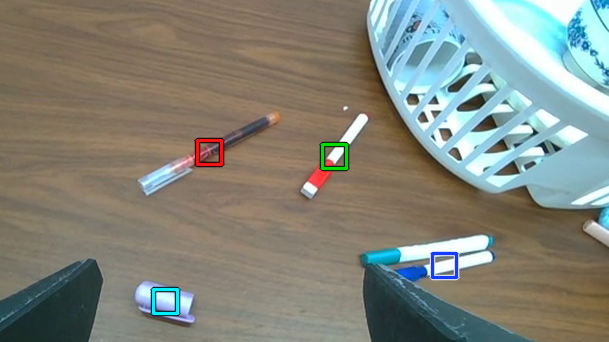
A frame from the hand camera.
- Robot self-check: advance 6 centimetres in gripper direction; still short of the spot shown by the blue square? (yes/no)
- Yes
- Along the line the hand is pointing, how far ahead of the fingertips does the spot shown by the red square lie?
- 21.1 centimetres
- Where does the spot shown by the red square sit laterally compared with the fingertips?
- 3.0 centimetres to the left
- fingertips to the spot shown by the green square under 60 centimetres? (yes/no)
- Yes
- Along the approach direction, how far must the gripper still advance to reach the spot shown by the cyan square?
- 8.0 centimetres
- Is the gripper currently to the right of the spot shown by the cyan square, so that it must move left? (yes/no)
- Yes
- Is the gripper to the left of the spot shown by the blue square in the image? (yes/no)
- Yes
